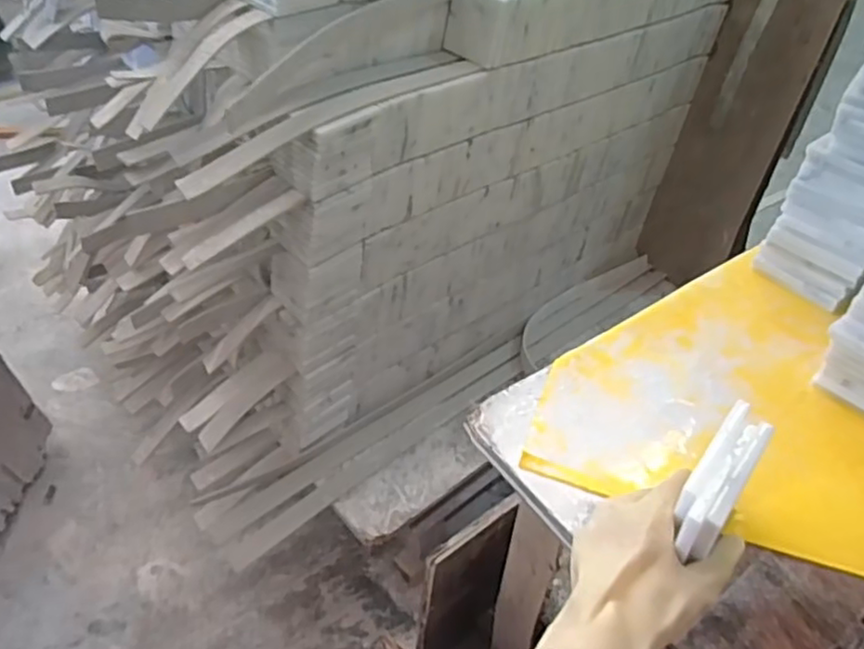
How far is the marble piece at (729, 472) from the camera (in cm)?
44.1
